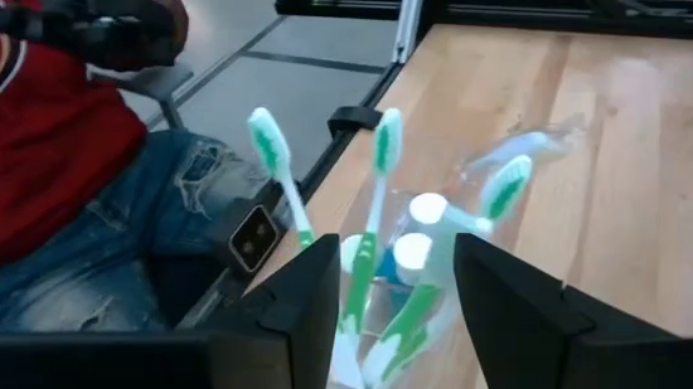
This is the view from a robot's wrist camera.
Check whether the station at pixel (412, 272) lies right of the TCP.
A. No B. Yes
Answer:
B. Yes
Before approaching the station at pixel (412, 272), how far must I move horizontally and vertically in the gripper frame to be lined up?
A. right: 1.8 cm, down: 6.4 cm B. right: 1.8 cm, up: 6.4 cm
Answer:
A. right: 1.8 cm, down: 6.4 cm
